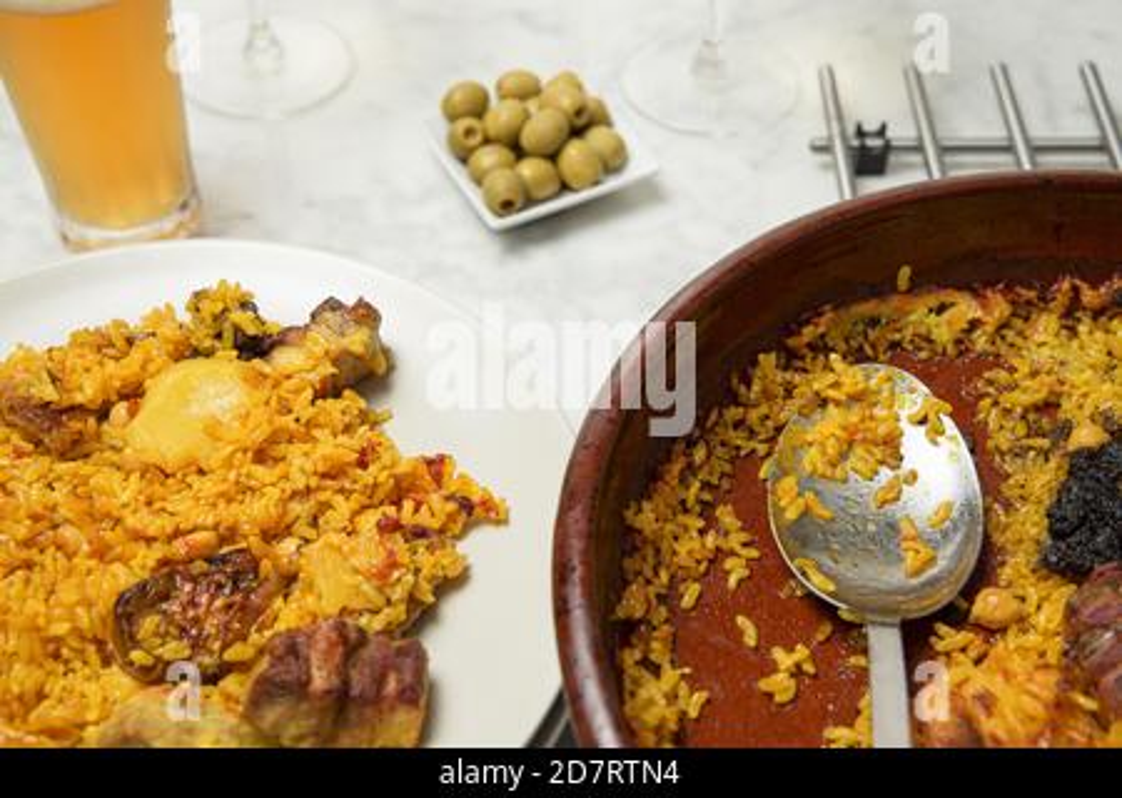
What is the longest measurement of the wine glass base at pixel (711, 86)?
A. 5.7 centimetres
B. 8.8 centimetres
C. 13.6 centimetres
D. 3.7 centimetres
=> B. 8.8 centimetres
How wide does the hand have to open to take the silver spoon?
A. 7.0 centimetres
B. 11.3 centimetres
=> A. 7.0 centimetres
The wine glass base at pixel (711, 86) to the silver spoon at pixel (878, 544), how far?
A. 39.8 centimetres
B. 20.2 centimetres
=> A. 39.8 centimetres
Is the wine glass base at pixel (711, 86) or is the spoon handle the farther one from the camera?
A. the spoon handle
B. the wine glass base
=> B. the wine glass base
